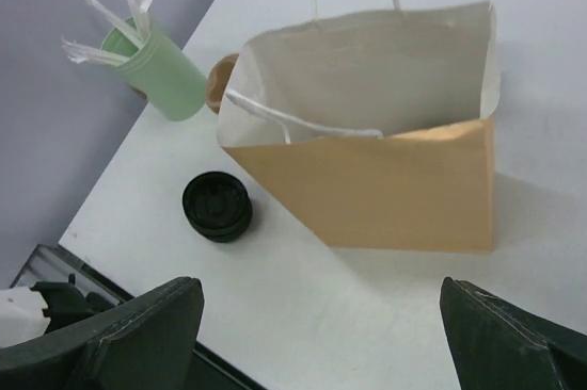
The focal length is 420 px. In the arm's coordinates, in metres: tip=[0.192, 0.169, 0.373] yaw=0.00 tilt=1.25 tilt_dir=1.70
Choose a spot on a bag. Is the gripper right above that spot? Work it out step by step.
Bag: at (357, 114)
Where the gripper would land: (437, 333)
Gap right in the image ≈ -0.051 m
Gap up in the image ≈ 0.222 m
Image right, in the arm's axes = (cos(yaw), sin(yaw)) = (cos(0.00), sin(0.00)) = (1.000, 0.000)
Image up, in the arm's axes = (-sin(yaw), cos(yaw)) = (0.000, 1.000)
Move = gap right * image right + gap up * image up = -0.051 * (1.000, 0.000) + 0.222 * (0.000, 1.000) = (-0.051, 0.222) m
New position = tip + move = (0.192, 0.169) + (-0.051, 0.222) = (0.141, 0.391) m
Distance to move = sqrt((-0.051)^2 + 0.222^2) = 0.228 m
Lined up (within 0.02 m)? 0.228 >= 0.02, so no
